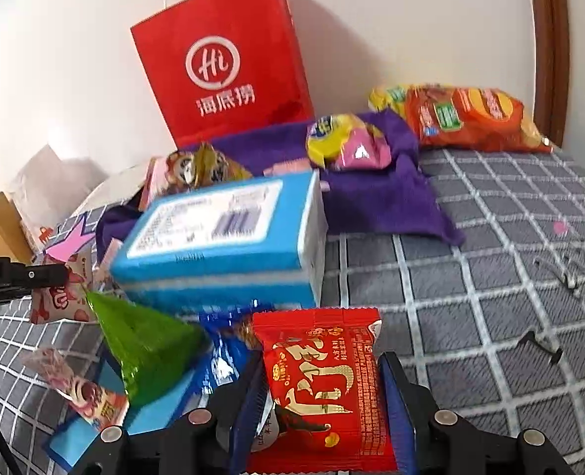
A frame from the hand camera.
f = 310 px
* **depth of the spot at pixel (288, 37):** 0.36 m.
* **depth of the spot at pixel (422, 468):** 0.05 m.
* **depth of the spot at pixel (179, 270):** 0.19 m.
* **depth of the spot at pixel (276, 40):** 0.36 m.
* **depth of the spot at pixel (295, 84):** 0.40 m.
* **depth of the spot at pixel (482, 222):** 0.22 m.
